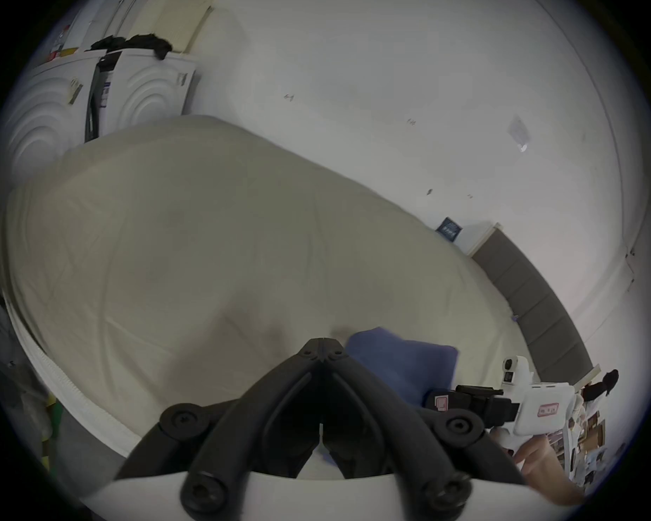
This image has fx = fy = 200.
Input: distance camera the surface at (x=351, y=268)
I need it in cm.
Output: about 40.7 centimeters
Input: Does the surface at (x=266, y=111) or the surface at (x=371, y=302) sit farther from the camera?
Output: the surface at (x=266, y=111)
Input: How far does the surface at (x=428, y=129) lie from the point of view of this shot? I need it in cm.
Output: about 86.0 centimeters
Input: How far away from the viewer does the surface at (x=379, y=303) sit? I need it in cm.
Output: about 36.8 centimeters
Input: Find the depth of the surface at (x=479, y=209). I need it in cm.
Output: about 109.5 centimeters
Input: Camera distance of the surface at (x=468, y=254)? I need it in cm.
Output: about 126.4 centimeters
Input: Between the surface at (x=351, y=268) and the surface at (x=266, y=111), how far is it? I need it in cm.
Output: about 103.9 centimeters
